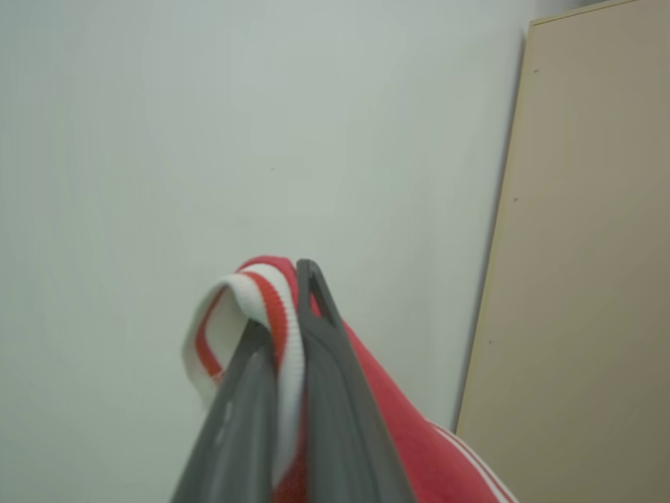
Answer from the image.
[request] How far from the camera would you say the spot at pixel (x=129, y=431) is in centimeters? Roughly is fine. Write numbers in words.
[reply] Forty-seven centimetres
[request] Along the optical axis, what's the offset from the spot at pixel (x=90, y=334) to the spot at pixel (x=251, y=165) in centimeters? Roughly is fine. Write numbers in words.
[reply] Twelve centimetres
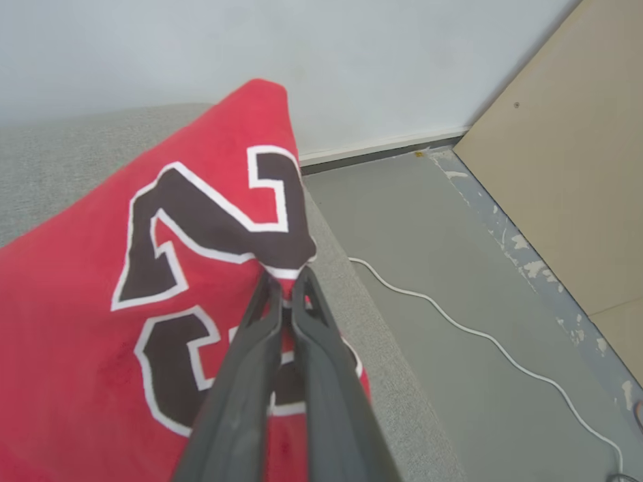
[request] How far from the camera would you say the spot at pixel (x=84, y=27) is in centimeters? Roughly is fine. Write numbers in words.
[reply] Thirty-six centimetres
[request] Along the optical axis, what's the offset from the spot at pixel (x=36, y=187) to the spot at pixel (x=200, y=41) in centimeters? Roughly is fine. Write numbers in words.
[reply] Nineteen centimetres
